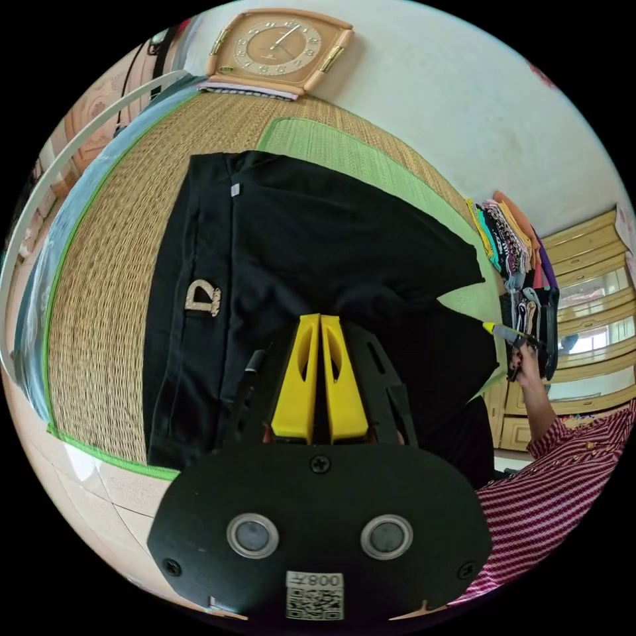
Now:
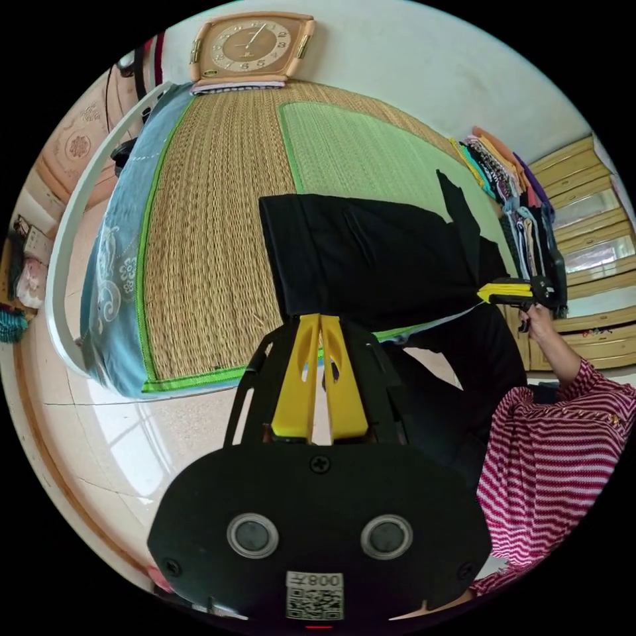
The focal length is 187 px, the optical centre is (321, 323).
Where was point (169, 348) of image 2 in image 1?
[62, 405]
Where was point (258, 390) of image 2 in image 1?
on the gripper
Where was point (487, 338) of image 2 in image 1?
[452, 448]
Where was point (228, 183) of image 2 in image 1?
[151, 213]
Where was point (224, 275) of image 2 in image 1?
[103, 348]
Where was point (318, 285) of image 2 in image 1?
[192, 402]
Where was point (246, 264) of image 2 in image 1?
[125, 341]
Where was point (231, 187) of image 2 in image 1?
[150, 221]
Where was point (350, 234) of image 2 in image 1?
[270, 325]
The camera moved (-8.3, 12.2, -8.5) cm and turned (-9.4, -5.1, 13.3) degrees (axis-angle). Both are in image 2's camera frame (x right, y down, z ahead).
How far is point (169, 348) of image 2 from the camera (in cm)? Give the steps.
Same point in image 1: (62, 405)
Lens distortion: too large to triangulate
Depth by eye: about 18.9 cm
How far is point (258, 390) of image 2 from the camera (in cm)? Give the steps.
Same point in image 1: it moves with the camera, so can't triangulate
Depth by eye: about 7.5 cm
